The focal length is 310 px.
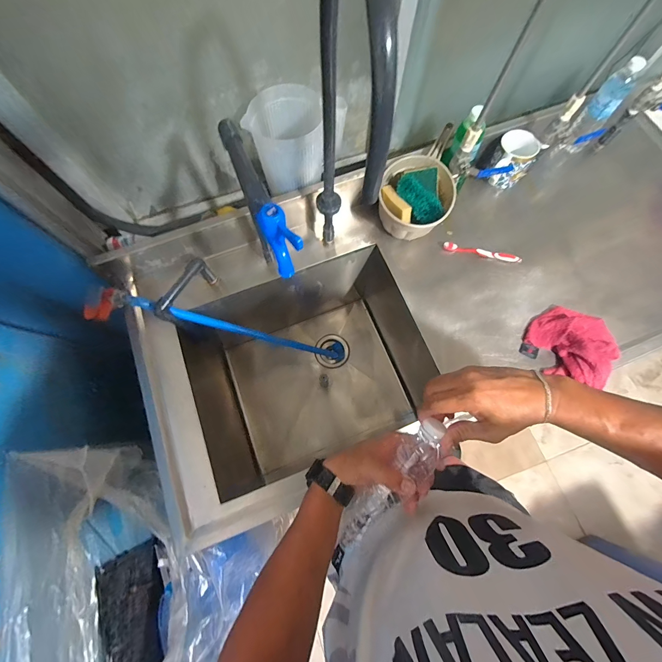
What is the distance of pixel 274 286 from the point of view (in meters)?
1.024

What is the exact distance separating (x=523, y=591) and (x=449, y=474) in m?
0.322

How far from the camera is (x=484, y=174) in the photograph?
672 millimetres

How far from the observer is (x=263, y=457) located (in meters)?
0.918

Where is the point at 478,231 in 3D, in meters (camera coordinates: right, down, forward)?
(0.406, -0.274, 0.852)

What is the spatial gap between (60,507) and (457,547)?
25.25 inches

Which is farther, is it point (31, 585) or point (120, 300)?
point (120, 300)

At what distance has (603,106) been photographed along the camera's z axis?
73.4 cm

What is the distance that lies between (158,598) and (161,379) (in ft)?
1.747

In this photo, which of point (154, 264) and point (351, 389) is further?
point (351, 389)

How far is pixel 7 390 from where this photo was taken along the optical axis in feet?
1.833

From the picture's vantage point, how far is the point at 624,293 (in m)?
0.754

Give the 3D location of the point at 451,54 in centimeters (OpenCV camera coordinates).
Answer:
(28.6, -65.6, 73.5)

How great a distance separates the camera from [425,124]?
748 millimetres

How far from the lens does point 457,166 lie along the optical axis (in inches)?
26.80

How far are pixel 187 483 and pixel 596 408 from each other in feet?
2.159

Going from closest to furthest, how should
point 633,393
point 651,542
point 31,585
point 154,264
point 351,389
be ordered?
1. point 31,585
2. point 154,264
3. point 351,389
4. point 651,542
5. point 633,393

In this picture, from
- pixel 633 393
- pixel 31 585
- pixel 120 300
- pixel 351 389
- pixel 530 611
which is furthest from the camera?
pixel 633 393

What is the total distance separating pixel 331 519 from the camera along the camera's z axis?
0.394 metres

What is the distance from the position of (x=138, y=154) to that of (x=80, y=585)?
807mm

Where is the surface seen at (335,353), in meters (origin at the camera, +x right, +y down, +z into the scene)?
(0.016, 0.076, 1.043)

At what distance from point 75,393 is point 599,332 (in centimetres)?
119.6

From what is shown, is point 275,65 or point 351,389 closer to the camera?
point 275,65
